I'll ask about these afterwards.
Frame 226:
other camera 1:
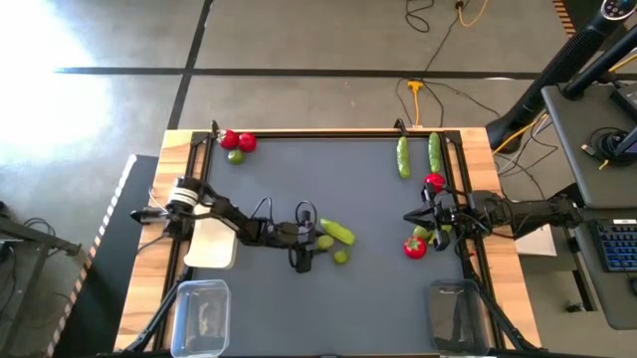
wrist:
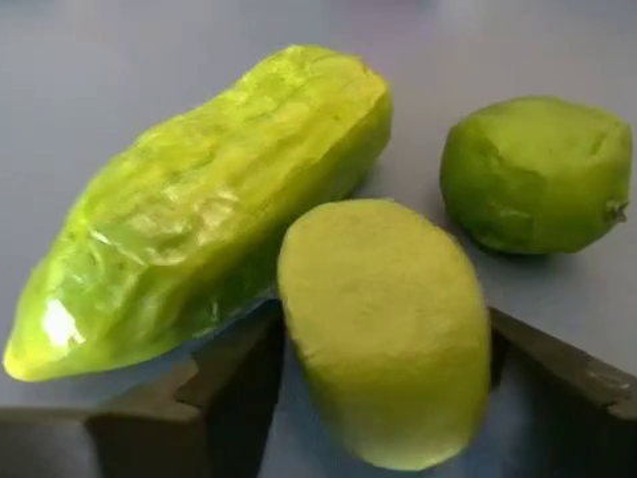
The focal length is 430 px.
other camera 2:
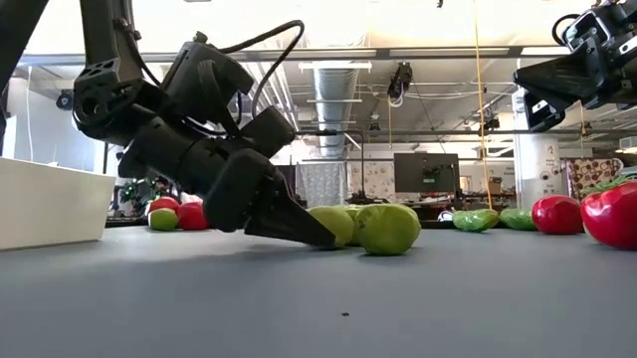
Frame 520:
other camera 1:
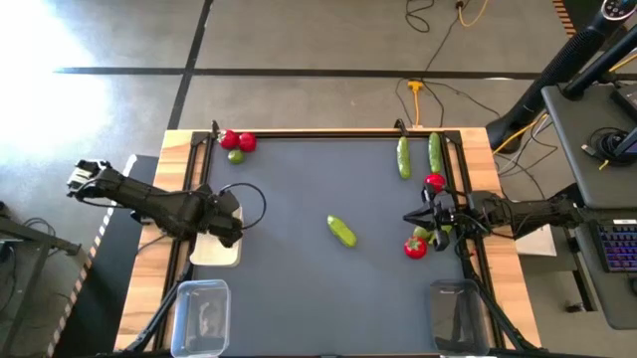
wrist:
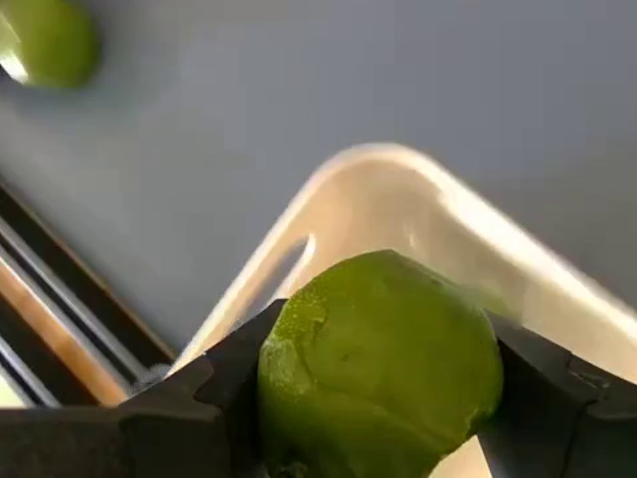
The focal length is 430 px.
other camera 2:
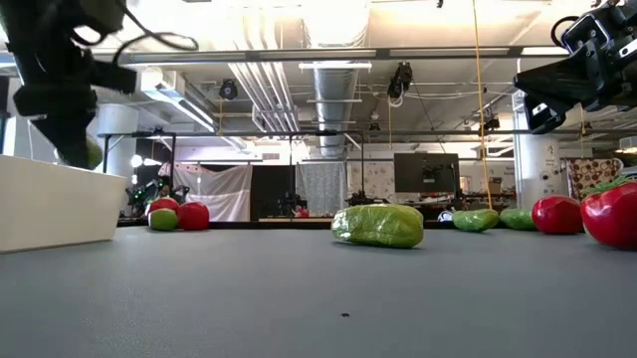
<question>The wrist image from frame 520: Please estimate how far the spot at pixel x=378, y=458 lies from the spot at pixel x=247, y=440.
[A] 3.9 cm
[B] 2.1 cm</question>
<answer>B</answer>
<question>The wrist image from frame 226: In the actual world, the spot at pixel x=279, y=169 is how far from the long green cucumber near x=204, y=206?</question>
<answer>2.1 cm</answer>
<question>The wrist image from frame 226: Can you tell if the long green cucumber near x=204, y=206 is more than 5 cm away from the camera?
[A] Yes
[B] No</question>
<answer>A</answer>
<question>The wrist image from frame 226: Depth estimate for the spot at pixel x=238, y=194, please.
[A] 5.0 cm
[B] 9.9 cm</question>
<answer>B</answer>
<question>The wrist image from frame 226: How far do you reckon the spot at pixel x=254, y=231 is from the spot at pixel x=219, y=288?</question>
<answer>1.6 cm</answer>
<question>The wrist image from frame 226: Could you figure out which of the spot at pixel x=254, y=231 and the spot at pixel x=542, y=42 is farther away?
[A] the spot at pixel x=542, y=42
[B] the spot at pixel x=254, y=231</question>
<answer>A</answer>
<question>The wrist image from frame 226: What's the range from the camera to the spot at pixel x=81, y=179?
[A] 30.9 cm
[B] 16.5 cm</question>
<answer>B</answer>
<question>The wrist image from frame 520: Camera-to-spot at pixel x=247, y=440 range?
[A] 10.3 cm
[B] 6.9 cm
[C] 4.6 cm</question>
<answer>B</answer>
